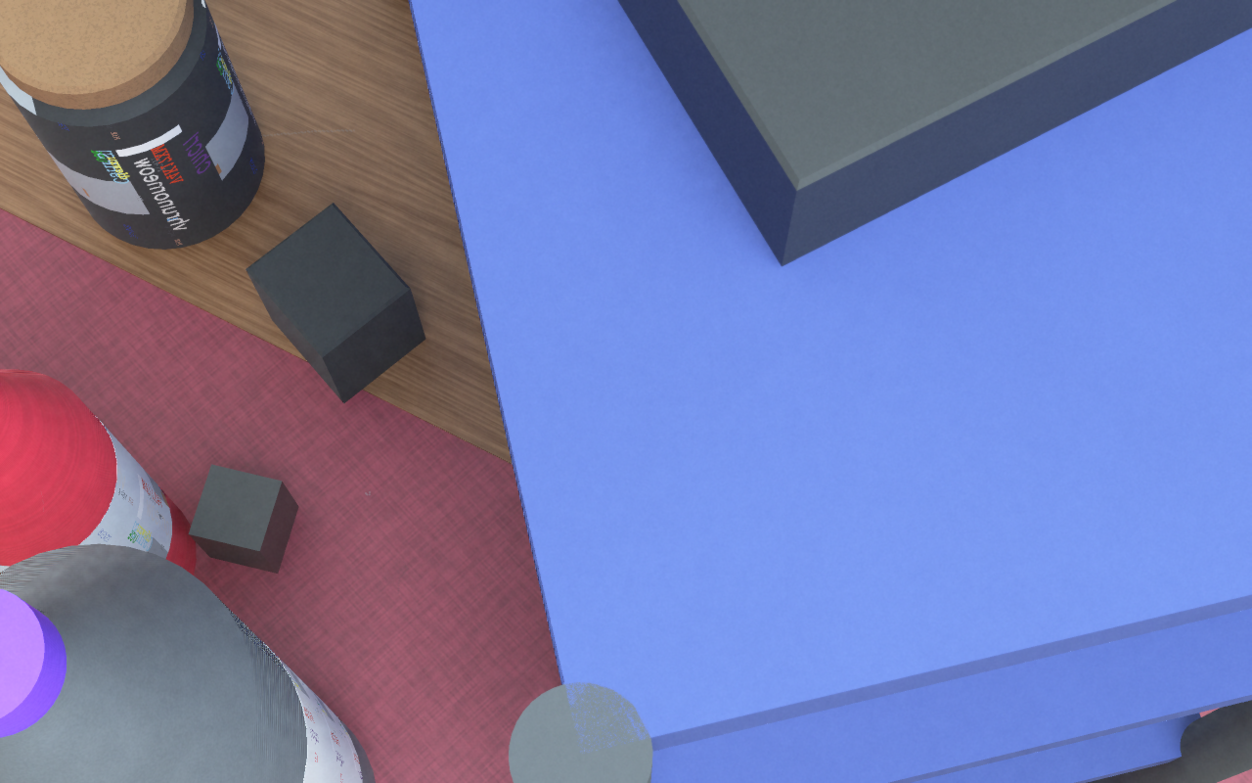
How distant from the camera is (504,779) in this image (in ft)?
2.230

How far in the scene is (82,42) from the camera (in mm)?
628

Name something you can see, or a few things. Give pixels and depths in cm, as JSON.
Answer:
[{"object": "block", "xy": [244, 519], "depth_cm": 67.5}]

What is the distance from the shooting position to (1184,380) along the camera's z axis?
243 millimetres

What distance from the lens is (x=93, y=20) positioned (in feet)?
2.068

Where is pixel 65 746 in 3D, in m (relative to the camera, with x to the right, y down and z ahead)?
(-0.126, 0.080, 0.406)

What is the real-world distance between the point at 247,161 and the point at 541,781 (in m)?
0.541

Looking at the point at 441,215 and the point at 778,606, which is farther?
the point at 441,215

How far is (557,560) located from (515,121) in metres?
0.064

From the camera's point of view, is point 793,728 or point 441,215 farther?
point 441,215

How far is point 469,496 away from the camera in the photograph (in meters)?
0.715

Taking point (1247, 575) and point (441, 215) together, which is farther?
point (441, 215)

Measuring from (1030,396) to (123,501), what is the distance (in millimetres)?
429

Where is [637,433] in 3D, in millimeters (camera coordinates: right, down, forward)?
(2, 6, 241)

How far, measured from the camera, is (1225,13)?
0.248 metres

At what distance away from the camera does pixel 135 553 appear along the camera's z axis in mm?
466

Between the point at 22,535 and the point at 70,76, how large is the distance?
0.164 metres

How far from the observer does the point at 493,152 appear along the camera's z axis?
0.255m
